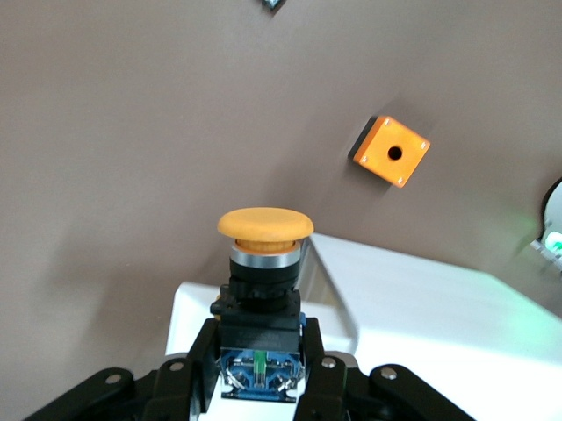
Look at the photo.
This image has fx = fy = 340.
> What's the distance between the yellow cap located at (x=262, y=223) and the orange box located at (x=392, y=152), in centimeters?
about 39.2 centimeters
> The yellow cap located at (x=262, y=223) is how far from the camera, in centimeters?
about 13.9 centimeters
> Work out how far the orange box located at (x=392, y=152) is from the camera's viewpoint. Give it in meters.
about 0.484 meters
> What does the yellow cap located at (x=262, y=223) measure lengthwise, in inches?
about 1.5 inches
